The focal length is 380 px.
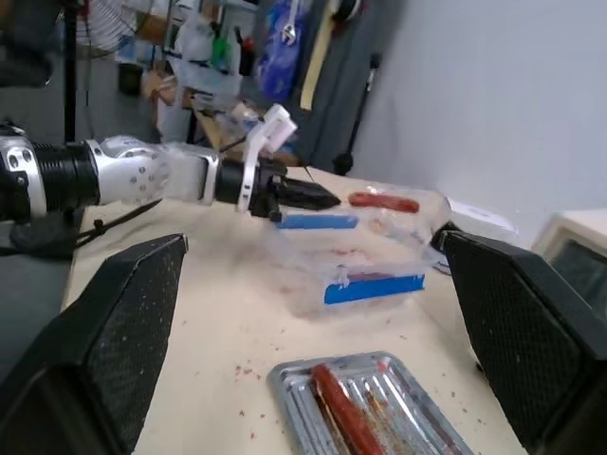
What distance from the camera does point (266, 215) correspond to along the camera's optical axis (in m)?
0.417

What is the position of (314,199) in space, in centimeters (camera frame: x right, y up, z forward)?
(1.9, 3.2, 43.4)

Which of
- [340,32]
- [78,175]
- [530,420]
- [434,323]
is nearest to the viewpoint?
[530,420]

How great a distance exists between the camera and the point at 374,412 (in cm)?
31.0

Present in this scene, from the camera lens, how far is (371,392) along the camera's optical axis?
0.329 m

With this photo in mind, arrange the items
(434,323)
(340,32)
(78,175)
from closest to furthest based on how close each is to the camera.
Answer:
(78,175) → (434,323) → (340,32)

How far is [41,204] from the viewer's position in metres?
0.307

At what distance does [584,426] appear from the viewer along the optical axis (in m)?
0.058

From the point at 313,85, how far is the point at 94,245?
926 mm

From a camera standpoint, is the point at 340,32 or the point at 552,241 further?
the point at 340,32

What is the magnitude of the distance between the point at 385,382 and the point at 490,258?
30.2 cm

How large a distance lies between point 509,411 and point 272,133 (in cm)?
37.5

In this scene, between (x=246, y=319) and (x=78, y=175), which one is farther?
(x=246, y=319)

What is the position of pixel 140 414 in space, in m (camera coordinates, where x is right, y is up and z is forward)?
(-0.030, -0.036, 0.071)

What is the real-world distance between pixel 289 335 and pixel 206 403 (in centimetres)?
11.5

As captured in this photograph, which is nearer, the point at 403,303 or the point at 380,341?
the point at 380,341

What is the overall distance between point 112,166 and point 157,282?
0.291m

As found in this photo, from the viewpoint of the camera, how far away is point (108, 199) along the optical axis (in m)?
0.343

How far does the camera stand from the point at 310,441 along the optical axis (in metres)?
0.272

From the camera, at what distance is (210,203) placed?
1.305 feet

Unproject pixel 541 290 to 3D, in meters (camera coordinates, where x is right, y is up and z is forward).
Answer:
(0.043, -0.011, 0.066)

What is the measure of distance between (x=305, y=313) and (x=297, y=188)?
140 mm

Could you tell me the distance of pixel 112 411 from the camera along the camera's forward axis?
61mm
